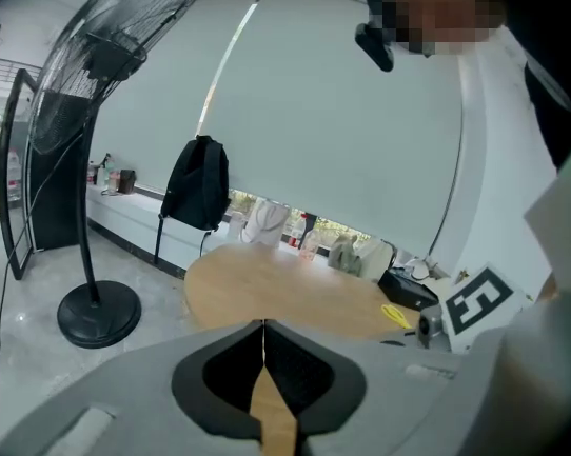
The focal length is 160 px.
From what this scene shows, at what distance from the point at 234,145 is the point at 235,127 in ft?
0.380

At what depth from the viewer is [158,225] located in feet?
2.543

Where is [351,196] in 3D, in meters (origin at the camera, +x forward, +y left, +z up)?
(0.902, -0.384, 0.186)

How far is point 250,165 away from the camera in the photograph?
89.5 centimetres

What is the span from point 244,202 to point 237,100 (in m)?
0.659

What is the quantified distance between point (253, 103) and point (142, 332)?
133.7 cm

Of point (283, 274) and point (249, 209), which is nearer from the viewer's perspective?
point (283, 274)

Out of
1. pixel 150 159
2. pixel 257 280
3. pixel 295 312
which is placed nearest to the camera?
pixel 295 312

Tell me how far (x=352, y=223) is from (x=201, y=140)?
94.3cm

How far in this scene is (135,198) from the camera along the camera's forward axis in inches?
35.48

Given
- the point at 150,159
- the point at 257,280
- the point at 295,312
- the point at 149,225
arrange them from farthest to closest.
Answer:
1. the point at 150,159
2. the point at 149,225
3. the point at 257,280
4. the point at 295,312

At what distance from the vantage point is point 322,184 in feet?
2.947

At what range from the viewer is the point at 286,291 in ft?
1.268

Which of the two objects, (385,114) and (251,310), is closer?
(251,310)

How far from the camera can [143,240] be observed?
2.691 ft

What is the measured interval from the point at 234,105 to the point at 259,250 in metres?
0.908

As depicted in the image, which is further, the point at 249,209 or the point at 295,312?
the point at 249,209

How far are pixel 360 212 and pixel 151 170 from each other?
1508 mm

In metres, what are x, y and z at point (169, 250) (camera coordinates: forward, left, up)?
(0.813, 0.711, -0.127)

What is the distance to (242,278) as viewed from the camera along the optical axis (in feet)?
1.232

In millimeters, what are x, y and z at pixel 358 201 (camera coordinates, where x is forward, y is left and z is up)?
(905, -431, 158)

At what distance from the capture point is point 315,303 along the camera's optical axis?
1.222 ft

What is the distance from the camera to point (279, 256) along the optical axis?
610mm
